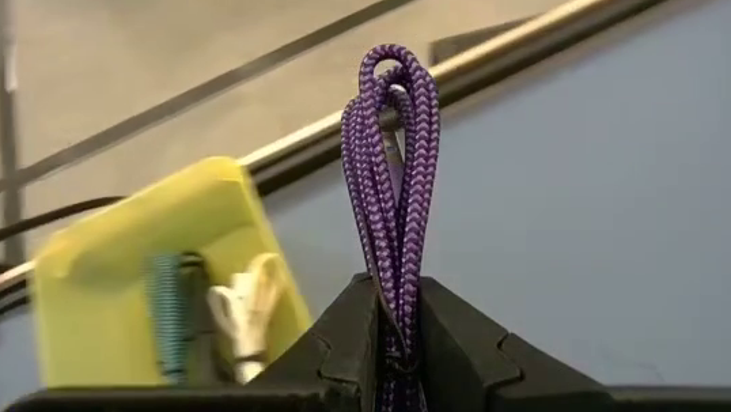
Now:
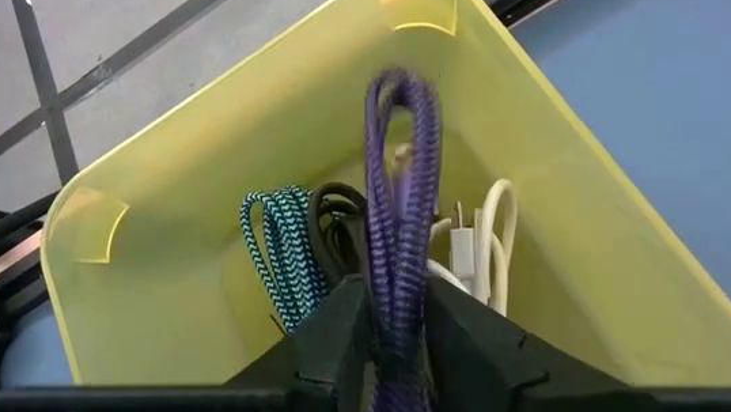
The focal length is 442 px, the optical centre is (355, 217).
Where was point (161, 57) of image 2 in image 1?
[127, 148]
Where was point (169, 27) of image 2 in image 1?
[139, 124]
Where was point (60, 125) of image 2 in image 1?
[17, 197]
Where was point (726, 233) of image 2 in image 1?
hidden
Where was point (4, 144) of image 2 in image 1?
out of view
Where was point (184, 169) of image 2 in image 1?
[117, 235]
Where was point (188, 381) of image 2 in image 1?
[97, 348]
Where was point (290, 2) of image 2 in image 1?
[249, 116]
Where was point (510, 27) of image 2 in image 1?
[314, 178]
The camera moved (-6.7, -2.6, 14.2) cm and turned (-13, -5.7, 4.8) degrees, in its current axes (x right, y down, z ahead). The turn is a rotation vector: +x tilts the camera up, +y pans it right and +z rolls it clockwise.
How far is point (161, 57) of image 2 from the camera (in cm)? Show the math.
Match in image 1: (127, 148)
Lens distortion: small
Without the rotation = (127, 148) rotated by (13, 5.7, -4.8) degrees = (160, 64)
Parallax in y = 64 − 57 = 7 px, too small to triangulate
Depth by eye ≈ 132.4 cm
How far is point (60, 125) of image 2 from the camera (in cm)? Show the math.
Match in image 1: (17, 197)
Lens distortion: small
Without the rotation = (17, 197) rotated by (13, 5.7, -4.8) degrees = (69, 125)
Parallax in x = 69 − 60 = 9 px, too small to triangulate
Depth by eye ≈ 136.2 cm
